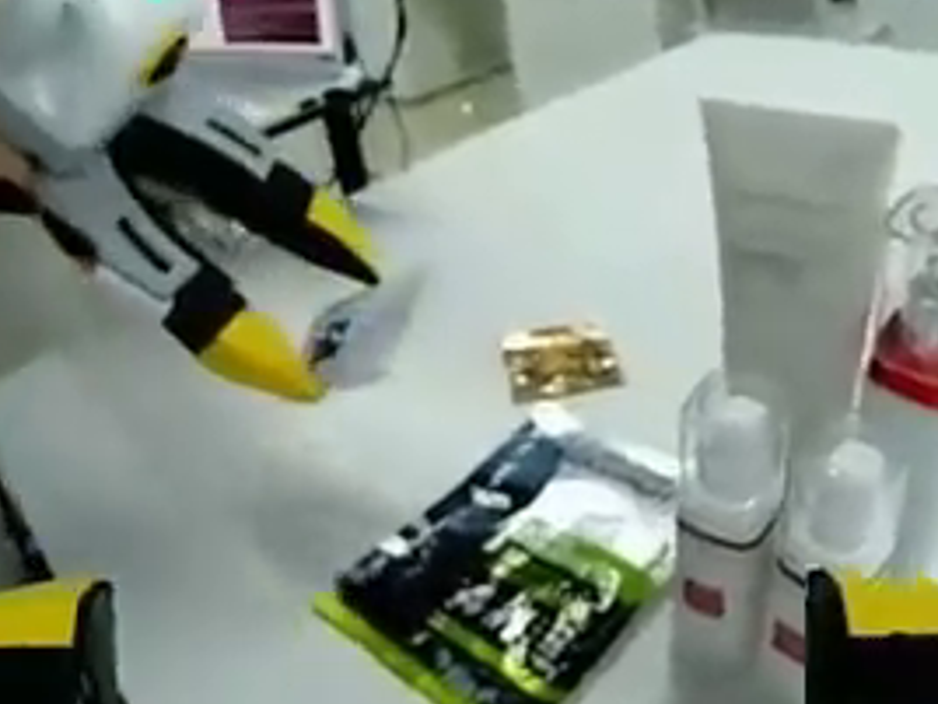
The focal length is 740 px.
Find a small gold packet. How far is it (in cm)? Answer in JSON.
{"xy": [551, 362], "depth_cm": 43.2}
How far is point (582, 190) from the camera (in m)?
0.66
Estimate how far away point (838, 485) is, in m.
0.16
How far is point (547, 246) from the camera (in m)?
0.57
